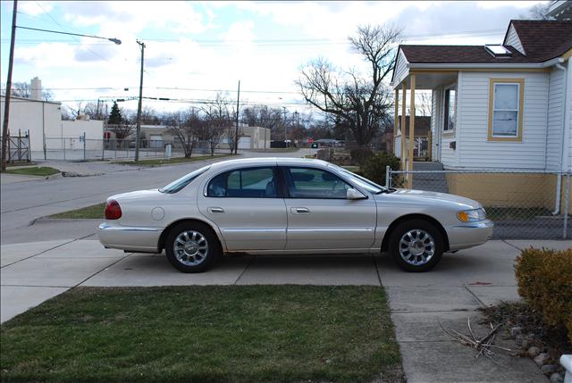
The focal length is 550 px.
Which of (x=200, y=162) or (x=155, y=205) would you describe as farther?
(x=200, y=162)

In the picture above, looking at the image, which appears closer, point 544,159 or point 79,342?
point 79,342

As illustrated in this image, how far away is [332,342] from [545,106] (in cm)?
1120

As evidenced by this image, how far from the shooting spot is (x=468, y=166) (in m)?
13.9

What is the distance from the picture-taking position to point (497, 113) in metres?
13.8

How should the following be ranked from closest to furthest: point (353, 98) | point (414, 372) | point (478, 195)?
point (414, 372), point (478, 195), point (353, 98)

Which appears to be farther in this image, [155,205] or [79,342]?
[155,205]

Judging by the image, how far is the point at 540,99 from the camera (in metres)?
13.6

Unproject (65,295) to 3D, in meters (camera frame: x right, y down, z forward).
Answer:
(-2.64, 1.24, 6.56)

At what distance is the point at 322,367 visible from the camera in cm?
425

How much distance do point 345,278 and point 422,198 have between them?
1.52 m

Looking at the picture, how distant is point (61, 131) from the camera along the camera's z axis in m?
61.9

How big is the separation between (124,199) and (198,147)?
66.4m

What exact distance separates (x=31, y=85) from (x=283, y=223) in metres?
67.4

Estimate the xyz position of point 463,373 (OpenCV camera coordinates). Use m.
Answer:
(1.34, 1.37, 4.13)

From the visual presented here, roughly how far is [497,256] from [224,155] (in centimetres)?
5818

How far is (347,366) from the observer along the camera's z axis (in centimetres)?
427

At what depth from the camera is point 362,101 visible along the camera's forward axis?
48.2m

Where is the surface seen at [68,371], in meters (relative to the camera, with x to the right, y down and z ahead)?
(-1.74, 1.44, 4.38)

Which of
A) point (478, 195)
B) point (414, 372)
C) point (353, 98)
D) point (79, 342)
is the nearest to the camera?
point (414, 372)

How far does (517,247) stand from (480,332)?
4389mm

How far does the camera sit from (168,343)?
484cm

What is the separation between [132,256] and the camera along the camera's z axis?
28.5 ft
